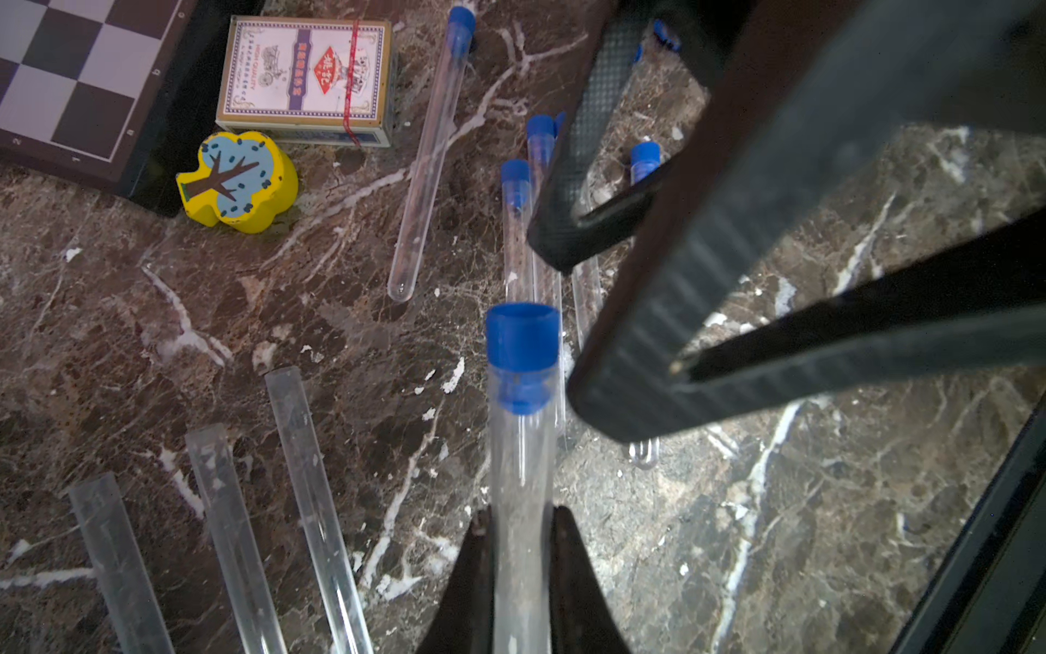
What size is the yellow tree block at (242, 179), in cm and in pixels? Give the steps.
True span ≈ 5.7 cm
Endpoints: (208, 226), (272, 140)
Span in pixels = √((272 - 208)² + (226 - 140)²) = 107 px
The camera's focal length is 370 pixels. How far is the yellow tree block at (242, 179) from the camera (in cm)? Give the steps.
Depth = focal length · true span / span in pixels = 370 · 5.7 / 107 = 19.7 cm
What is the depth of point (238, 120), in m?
0.194
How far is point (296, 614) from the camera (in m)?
0.180
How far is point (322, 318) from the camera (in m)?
0.199
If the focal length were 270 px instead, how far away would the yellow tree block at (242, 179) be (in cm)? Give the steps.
Depth = focal length · true span / span in pixels = 270 · 5.7 / 107 = 14.4 cm
